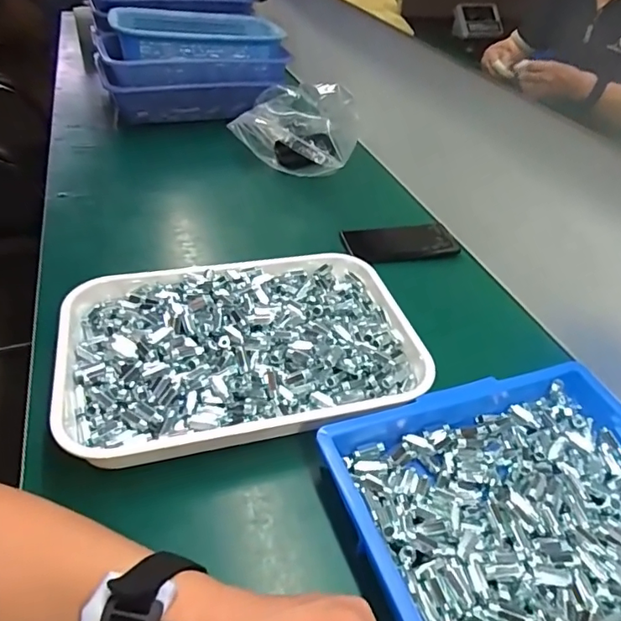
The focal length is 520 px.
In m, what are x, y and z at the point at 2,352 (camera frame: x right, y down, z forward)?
(-0.930, 0.122, 1.565)

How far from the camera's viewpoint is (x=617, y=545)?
0.409 m

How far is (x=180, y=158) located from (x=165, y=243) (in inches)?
9.45

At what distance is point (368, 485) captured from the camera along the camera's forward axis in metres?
0.432

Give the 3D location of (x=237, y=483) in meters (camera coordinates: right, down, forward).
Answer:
(-0.063, 0.150, 0.457)

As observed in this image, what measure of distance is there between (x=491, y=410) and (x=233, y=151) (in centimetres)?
62.6

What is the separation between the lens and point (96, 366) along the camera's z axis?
487mm

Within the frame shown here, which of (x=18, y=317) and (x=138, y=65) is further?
(x=18, y=317)

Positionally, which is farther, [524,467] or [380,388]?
[380,388]

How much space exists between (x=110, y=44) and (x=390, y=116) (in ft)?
1.985

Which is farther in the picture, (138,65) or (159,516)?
(138,65)

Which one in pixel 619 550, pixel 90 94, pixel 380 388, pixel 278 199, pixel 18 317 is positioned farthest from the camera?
pixel 18 317

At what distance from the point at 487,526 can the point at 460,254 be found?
0.405 m

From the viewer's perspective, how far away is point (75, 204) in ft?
2.558

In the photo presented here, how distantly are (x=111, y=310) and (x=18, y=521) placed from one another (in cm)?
25.4

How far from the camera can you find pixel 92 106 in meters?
1.145

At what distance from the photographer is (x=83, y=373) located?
478 millimetres

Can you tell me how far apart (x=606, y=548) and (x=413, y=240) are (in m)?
0.441

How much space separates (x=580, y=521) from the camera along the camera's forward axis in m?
0.425

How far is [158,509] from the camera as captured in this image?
1.415 feet

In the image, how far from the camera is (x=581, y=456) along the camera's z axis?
473 millimetres

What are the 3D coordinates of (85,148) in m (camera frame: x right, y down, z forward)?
(-0.411, -0.296, 0.932)

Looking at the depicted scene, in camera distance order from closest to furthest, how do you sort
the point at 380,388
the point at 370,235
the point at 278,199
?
1. the point at 380,388
2. the point at 370,235
3. the point at 278,199
